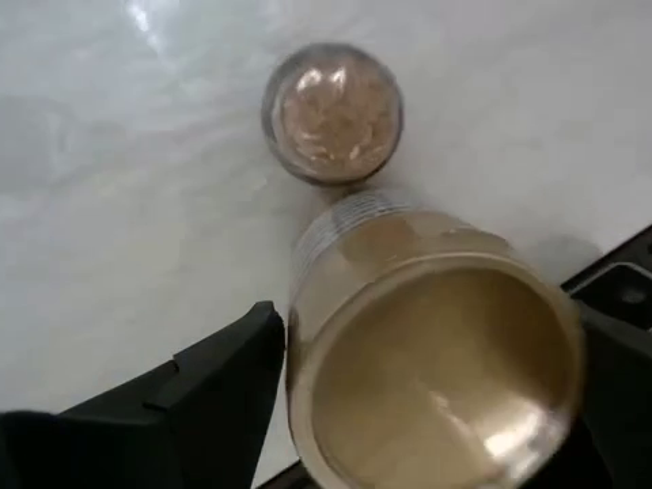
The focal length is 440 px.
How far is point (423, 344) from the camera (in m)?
0.091
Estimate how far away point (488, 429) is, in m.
0.094
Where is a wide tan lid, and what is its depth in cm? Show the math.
Pixel: (436, 360)
Opposite edges: (288, 338), (583, 338)
Span in pixels = 583 − 288 = 295 px
True span ≈ 6.1 cm
Distance from the camera = focal length × true span ÷ span in pixels = 440 × 6.1 ÷ 295 = 9.1 cm
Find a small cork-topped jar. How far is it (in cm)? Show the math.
Pixel: (334, 112)
Opposite edges: (261, 114), (402, 114)
Span in pixels = 402 − 261 = 141 px
True span ≈ 3.7 cm
Distance from the camera = focal length × true span ÷ span in pixels = 440 × 3.7 ÷ 141 = 11.5 cm
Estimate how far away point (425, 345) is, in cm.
9.1
